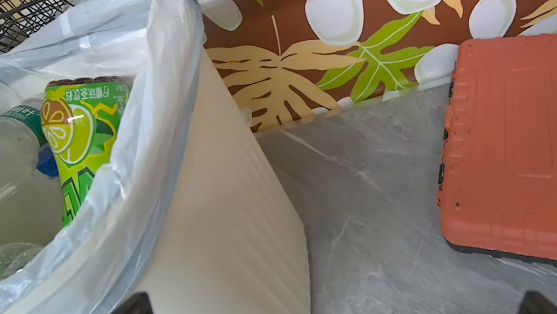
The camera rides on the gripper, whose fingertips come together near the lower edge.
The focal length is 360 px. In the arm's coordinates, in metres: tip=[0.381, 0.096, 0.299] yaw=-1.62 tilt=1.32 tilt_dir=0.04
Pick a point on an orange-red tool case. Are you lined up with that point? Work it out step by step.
Orange-red tool case: at (552, 160)
Going straight down, the gripper lands: below the image
Gap right in the image: about 0.145 m
Gap up in the image: about 0.192 m
Image right, in the arm's axes = (cos(yaw), sin(yaw)) = (cos(-1.62), sin(-1.62)) = (-0.049, -0.999)
Image up, in the arm's axes = (-sin(yaw), cos(yaw)) = (0.999, -0.049)
Move = gap right * image right + gap up * image up = 0.145 * (-0.049, -0.999) + 0.192 * (0.999, -0.049) = (0.185, -0.154) m
New position = tip + move = (0.381, 0.096) + (0.185, -0.154) = (0.566, -0.058) m
Distance to move = sqrt(0.185^2 + (-0.154)^2) = 0.241 m
Lined up (within 0.02 m)? 0.241 >= 0.02, so no
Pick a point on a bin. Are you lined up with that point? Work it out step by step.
Bin: at (229, 232)
Going straight down, the gripper lands: below the image
Gap right in the image: about -0.106 m
Gap up in the image: about 0.092 m
Image right, in the arm's axes = (cos(yaw), sin(yaw)) = (cos(-1.62), sin(-1.62)) = (-0.049, -0.999)
Image up, in the arm's axes = (-sin(yaw), cos(yaw)) = (0.999, -0.049)
Move = gap right * image right + gap up * image up = -0.106 * (-0.049, -0.999) + 0.092 * (0.999, -0.049) = (0.097, 0.101) m
New position = tip + move = (0.381, 0.096) + (0.097, 0.101) = (0.478, 0.197) m
Distance to move = sqrt(0.097^2 + 0.101^2) = 0.140 m
Lined up (within 0.02 m)? 0.140 >= 0.02, so no
